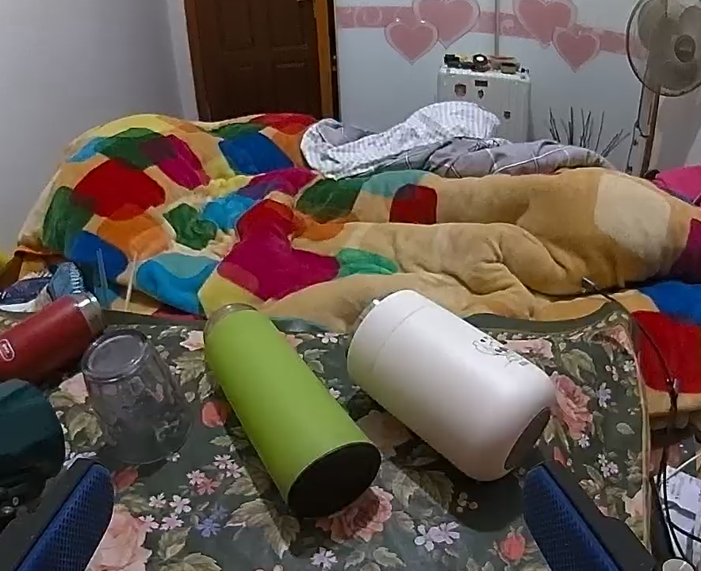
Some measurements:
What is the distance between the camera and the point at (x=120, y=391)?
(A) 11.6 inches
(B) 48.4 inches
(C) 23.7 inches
A
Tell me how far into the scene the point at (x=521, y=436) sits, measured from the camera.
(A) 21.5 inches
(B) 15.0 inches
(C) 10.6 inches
C
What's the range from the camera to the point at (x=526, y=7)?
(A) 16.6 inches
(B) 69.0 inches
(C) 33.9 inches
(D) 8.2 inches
B
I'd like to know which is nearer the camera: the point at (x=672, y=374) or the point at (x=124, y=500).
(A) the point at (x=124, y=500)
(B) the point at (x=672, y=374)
A
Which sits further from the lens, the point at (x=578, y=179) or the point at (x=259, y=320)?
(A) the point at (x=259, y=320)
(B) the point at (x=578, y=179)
B
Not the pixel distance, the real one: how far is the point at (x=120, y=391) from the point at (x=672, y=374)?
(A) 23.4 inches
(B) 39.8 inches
A
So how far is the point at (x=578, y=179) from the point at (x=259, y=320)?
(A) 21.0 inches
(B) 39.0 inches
A
